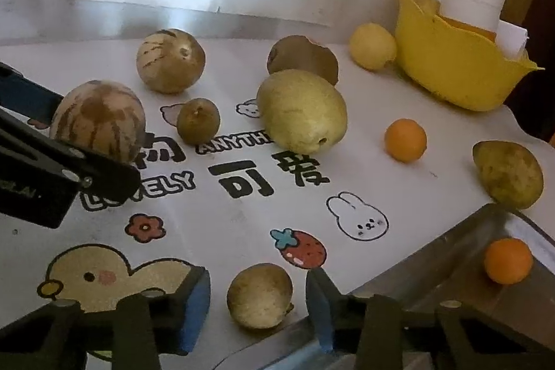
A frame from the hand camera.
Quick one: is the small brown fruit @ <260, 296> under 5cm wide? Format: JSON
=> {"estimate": true}
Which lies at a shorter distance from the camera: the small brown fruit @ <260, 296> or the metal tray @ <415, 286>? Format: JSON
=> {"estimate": "small brown fruit"}
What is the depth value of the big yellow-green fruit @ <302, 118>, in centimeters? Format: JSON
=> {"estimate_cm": 24.4}
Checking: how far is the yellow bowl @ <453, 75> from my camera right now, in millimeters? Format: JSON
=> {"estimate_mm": 414}
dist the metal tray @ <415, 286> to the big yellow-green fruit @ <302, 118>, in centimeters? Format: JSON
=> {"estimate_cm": 11.8}
